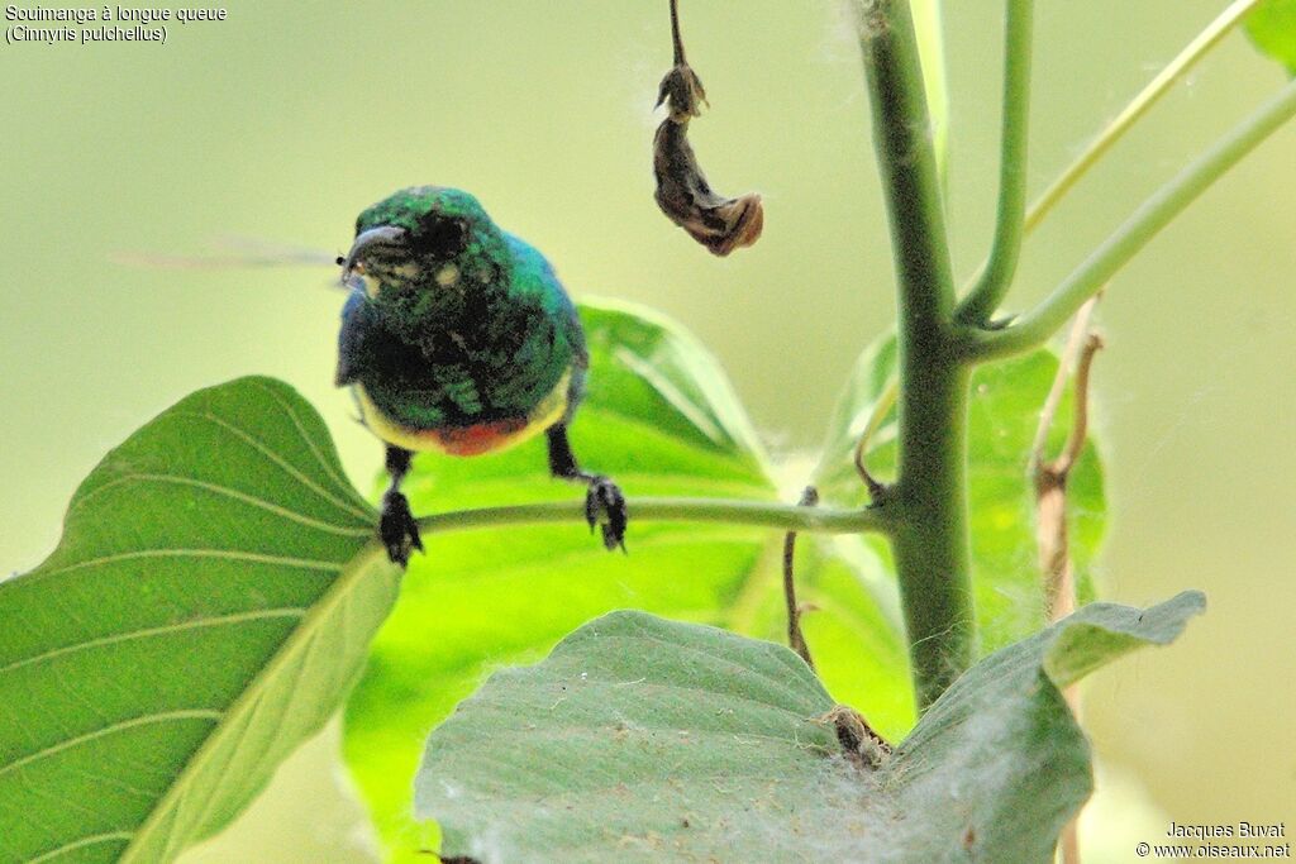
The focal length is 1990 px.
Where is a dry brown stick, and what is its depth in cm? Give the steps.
Position in the image: (1062, 466)
Opposite edges: (1048, 617), (1087, 302)
Apparent span = sqrt((1087 - 1048)^2 + (617 - 302)^2) = 317 px
Real span ≈ 4.0 cm
Depth = focal length * real span / apparent span = 1990 * 4.0 / 317 = 25.1 cm
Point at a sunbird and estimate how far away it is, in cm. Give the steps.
Position in the image: (461, 347)
Opposite edges: (390, 197), (608, 547)
Apparent span = sqrt((608 - 390)^2 + (547 - 197)^2) = 412 px
Real span ≈ 6.0 cm
Depth = focal length * real span / apparent span = 1990 * 6.0 / 412 = 29.0 cm
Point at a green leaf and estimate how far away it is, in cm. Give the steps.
Position in the image: (987, 477)
Opposite edges: (861, 358), (1091, 596)
Apparent span = sqrt((1091 - 861)^2 + (596 - 358)^2) = 331 px
Real span ≈ 5.1 cm
Depth = focal length * real span / apparent span = 1990 * 5.1 / 331 = 30.7 cm
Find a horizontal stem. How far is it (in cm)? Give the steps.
Position in the image: (676, 514)
Opposite edges: (423, 518), (889, 521)
Apparent span = sqrt((889 - 423)^2 + (521 - 518)^2) = 466 px
Real span ≈ 5.4 cm
Depth = focal length * real span / apparent span = 1990 * 5.4 / 466 = 23.1 cm
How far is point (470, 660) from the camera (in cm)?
31.5
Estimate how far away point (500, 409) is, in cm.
29.5
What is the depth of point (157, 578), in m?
0.241
